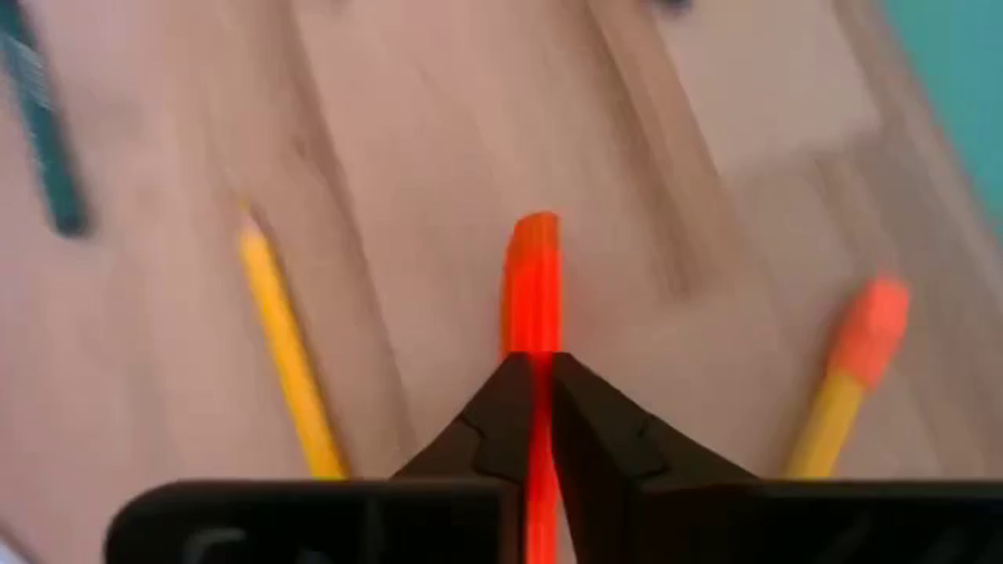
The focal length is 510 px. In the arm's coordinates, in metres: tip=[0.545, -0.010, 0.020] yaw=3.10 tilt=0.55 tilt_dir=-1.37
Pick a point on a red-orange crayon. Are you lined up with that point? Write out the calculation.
Red-orange crayon: at (532, 284)
Where the gripper would land: (550, 370)
Gap right in the image ~ -0.005 m
Gap up in the image ~ 0.021 m
Image right, in the arm's axes = (cos(yaw), sin(yaw)) = (cos(3.10), sin(3.10)) = (-0.999, 0.042)
Image up, in the arm's axes = (-sin(yaw), cos(yaw)) = (-0.042, -0.999)
Move = gap right * image right + gap up * image up = -0.005 * (-0.999, 0.042) + 0.021 * (-0.042, -0.999) = (0.004, -0.021) m
New position = tip + move = (0.545, -0.010) + (0.004, -0.021) = (0.549, -0.031) m
Distance to move = sqrt(0.004**2 + (-0.021)**2) = 0.021 m
Lined up (within 0.02 m)? 0.021 >= 0.02, so no
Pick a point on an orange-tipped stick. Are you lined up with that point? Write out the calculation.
Orange-tipped stick: at (853, 368)
Where the gripper would land: (550, 370)
Gap right in the image ~ 0.068 m
Gap up in the image ~ 0.001 m
Image right, in the arm's axes = (cos(yaw), sin(yaw)) = (cos(3.10), sin(3.10)) = (-0.999, 0.042)
Image up, in the arm's axes = (-sin(yaw), cos(yaw)) = (-0.042, -0.999)
Move = gap right * image right + gap up * image up = 0.068 * (-0.999, 0.042) + 0.001 * (-0.042, -0.999) = (-0.068, 0.002) m
New position = tip + move = (0.545, -0.010) + (-0.068, 0.002) = (0.477, -0.008) m
Distance to move = sqrt((-0.068)**2 + 0.002**2) = 0.068 m
Lined up (within 0.02 m)? 0.068 >= 0.02, so no
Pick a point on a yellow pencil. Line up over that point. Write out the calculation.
Yellow pencil: at (290, 353)
Where the gripper would land: (550, 370)
Gap right in the image ~ -0.067 m
Gap up in the image ~ 0.004 m
Image right, in the arm's axes = (cos(yaw), sin(yaw)) = (cos(3.10), sin(3.10)) = (-0.999, 0.042)
Image up, in the arm's axes = (-sin(yaw), cos(yaw)) = (-0.042, -0.999)
Move = gap right * image right + gap up * image up = -0.067 * (-0.999, 0.042) + 0.004 * (-0.042, -0.999) = (0.067, -0.007) m
New position = tip + move = (0.545, -0.010) + (0.067, -0.007) = (0.612, -0.017) m
Distance to move = sqrt(0.067**2 + (-0.007)**2) = 0.067 m
Lined up already (within 0.02 m)? 0.067 >= 0.02, so no
